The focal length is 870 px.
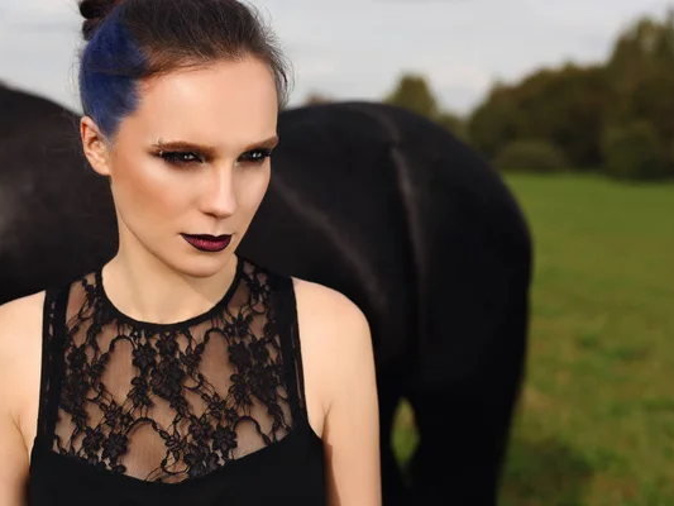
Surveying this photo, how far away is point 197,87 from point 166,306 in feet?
1.45

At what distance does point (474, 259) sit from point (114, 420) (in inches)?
59.7

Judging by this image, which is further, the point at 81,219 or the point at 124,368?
the point at 81,219

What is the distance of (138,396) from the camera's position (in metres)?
1.58

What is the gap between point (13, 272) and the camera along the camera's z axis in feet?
7.00

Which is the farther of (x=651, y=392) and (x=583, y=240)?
(x=583, y=240)

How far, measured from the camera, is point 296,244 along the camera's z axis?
98.1 inches

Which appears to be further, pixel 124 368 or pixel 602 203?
pixel 602 203

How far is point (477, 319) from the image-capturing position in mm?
2795

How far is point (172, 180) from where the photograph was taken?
4.69 ft

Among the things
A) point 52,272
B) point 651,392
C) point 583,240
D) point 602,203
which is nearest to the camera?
point 52,272

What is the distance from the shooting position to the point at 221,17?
143 centimetres

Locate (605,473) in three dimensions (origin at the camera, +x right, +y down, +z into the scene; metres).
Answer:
(1.42, 1.17, 4.61)

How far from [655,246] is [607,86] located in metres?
33.3

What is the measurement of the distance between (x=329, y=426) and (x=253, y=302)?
0.91 ft

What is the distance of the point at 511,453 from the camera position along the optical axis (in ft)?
15.8

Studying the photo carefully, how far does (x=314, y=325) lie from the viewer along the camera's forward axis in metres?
1.64

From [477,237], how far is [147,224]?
1.53 metres

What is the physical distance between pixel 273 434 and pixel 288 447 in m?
0.04

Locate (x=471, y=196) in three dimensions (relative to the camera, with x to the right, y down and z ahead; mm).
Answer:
(434, -182, 2815)

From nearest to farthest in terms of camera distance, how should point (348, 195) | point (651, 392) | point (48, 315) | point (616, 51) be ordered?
point (48, 315) < point (348, 195) < point (651, 392) < point (616, 51)

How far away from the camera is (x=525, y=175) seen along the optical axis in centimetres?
3813

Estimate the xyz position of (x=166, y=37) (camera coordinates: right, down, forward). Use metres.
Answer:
(-0.27, -0.34, 1.38)
